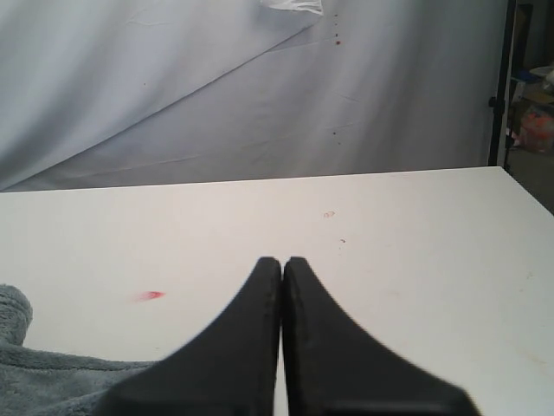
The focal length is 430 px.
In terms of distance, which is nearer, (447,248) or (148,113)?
(447,248)

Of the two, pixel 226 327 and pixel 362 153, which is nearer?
pixel 226 327

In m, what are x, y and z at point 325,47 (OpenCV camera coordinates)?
(0.130, -0.378, 1.125)

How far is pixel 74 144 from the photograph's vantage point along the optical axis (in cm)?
122.3

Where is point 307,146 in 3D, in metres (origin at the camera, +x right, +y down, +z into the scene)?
(0.091, -0.131, 1.235)

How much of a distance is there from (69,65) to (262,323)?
1.24m

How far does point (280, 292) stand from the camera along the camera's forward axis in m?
0.10

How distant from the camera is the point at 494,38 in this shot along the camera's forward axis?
1.12 m

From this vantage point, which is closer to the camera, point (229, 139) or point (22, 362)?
point (22, 362)

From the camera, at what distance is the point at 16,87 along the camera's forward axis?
115.4 centimetres

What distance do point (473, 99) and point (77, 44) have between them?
1.06m

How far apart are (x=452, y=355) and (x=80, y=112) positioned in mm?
1132

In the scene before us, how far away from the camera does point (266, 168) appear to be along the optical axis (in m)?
1.26

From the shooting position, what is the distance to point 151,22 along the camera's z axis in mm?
1095

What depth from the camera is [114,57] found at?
1127 mm

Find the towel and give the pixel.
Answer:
(44, 376)

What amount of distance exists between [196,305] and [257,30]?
853mm

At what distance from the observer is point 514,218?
53.8cm
